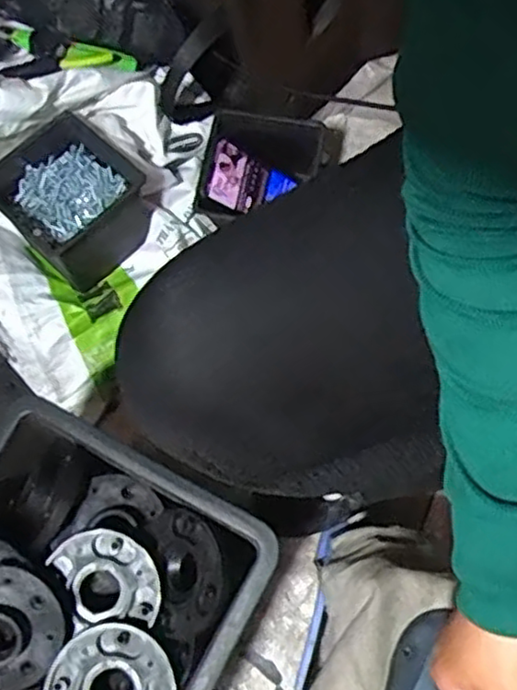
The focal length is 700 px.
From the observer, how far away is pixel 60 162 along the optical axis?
2.466 feet

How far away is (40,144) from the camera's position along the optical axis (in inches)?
28.84

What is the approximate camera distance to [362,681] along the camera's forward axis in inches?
19.75

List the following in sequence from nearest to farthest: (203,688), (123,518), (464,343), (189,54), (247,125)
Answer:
(464,343), (203,688), (123,518), (189,54), (247,125)

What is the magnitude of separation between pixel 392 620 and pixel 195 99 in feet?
2.007

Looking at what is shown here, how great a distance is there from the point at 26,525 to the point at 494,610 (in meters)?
0.371

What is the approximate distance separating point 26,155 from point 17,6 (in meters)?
0.159

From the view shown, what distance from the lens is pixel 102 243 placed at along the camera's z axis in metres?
0.746

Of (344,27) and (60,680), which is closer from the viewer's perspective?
(60,680)

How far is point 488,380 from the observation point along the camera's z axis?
0.367 metres

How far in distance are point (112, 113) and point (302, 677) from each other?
0.620 meters

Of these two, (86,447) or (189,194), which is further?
(189,194)

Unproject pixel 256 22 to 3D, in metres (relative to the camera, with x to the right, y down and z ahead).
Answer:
(-0.003, -0.345, 0.736)

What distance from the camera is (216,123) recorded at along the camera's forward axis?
0.799 m

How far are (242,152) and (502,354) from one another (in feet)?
1.646

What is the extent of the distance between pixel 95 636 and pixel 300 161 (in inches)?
21.75

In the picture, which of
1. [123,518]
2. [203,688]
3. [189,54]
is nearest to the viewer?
[203,688]

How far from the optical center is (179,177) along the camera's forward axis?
2.606ft

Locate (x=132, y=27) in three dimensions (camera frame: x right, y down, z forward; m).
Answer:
(-0.140, -0.352, 0.761)

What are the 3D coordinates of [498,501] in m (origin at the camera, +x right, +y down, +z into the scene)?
(0.130, 0.084, 0.379)

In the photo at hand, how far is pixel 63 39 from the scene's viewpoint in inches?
28.18

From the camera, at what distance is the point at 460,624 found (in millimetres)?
406

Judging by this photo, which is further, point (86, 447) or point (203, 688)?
point (86, 447)
